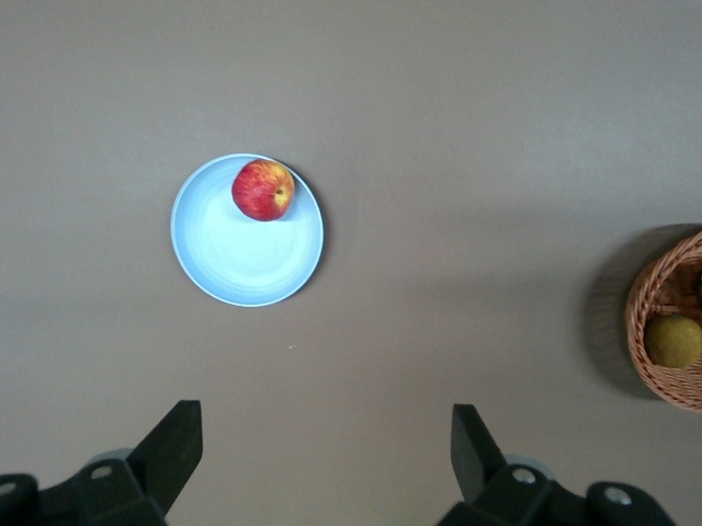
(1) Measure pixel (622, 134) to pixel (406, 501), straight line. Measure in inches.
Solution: 23.6 inches
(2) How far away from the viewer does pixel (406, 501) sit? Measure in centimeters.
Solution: 64.5 centimeters
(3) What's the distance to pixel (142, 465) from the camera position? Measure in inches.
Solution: 4.5 inches
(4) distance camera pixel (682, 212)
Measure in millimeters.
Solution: 552 millimeters
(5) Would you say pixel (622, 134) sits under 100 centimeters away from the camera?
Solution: Yes
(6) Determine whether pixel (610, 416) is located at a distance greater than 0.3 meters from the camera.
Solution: Yes
